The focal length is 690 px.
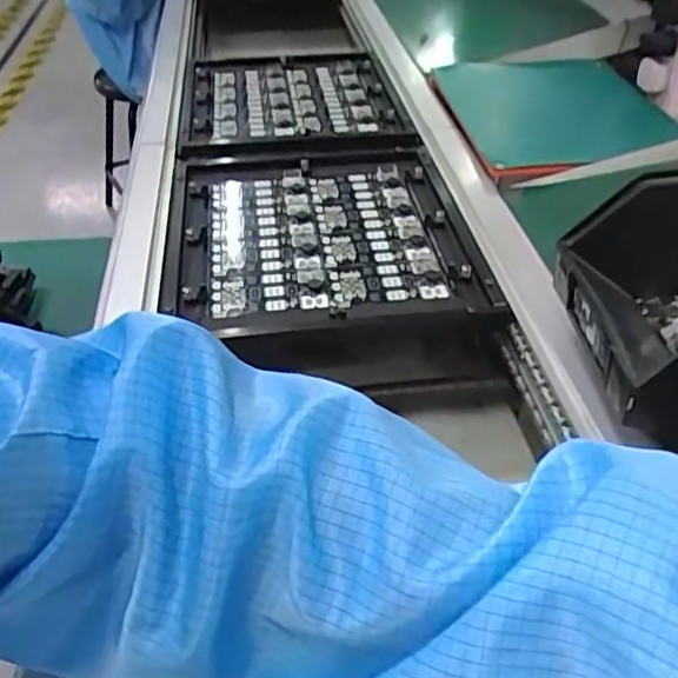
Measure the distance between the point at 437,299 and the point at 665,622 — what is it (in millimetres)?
397

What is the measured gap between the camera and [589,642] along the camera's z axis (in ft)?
0.675

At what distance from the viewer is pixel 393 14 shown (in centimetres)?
156.2

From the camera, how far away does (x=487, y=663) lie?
8.37 inches

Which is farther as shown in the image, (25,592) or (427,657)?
(25,592)

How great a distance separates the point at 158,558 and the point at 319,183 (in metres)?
0.548

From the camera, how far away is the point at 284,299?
57.1 centimetres

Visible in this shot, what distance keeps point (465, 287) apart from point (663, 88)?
2.053 ft

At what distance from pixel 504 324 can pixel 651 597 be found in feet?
1.240

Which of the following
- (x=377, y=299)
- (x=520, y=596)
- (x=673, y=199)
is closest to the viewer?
(x=520, y=596)

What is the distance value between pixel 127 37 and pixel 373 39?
830 mm

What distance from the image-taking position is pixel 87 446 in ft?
0.798

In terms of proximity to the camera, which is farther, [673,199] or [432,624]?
[673,199]

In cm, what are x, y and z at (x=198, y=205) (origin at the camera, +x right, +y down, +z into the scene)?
(-14.3, -13.6, 70.5)

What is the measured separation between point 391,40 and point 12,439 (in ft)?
3.343

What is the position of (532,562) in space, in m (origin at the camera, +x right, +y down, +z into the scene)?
(0.059, 0.068, 0.212)

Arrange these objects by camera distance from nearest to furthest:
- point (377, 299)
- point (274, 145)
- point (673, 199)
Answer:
point (673, 199)
point (377, 299)
point (274, 145)

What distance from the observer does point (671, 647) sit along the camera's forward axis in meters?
0.192

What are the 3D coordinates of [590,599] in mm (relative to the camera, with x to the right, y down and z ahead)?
(74, 76, 203)

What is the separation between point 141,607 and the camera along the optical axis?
24.6cm

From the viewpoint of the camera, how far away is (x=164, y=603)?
0.825ft

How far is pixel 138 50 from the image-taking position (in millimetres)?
1687

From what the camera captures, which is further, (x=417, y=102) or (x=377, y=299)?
(x=417, y=102)
